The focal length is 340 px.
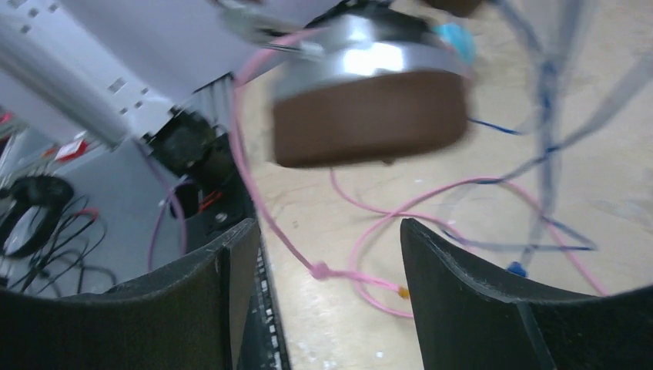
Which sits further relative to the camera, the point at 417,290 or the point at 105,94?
the point at 105,94

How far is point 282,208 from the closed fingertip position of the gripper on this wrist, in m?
0.349

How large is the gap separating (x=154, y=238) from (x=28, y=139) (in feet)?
2.783

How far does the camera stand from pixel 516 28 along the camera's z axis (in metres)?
0.511

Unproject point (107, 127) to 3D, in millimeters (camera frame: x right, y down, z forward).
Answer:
(-490, -137, 720)

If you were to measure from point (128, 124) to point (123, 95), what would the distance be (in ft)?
0.109

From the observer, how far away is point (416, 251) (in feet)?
0.402

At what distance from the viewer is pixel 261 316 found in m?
0.406

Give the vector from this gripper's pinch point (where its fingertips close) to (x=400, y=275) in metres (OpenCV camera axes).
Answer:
(0.078, 0.081, 0.228)

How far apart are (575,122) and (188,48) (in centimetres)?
68.0

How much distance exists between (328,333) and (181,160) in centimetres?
29.2

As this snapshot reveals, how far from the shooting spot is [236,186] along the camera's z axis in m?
0.535

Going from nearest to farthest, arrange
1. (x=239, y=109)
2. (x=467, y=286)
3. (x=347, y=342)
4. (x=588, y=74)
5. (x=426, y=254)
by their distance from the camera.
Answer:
1. (x=467, y=286)
2. (x=426, y=254)
3. (x=347, y=342)
4. (x=588, y=74)
5. (x=239, y=109)

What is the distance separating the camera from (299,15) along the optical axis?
0.678 metres

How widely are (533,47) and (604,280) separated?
34.2 centimetres

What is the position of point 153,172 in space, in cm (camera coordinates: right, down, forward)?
(-34.4, -3.5, 63.9)

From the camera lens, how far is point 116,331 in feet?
0.172

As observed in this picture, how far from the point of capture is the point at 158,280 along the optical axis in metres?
0.079

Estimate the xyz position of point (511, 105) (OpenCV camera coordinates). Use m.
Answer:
(0.238, -0.114, 0.442)

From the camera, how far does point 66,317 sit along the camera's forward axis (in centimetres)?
4.5

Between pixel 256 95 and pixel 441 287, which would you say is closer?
pixel 441 287

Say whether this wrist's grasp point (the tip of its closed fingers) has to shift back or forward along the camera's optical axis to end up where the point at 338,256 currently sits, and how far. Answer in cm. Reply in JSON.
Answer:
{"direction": "forward", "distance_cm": 26.8}

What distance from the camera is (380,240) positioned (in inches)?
16.08

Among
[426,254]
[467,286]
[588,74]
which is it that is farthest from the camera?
[588,74]

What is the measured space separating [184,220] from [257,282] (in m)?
0.187

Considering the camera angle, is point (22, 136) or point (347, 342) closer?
point (347, 342)

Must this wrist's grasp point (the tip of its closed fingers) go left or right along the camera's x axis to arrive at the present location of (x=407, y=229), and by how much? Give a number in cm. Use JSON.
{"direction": "right", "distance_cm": 3.2}
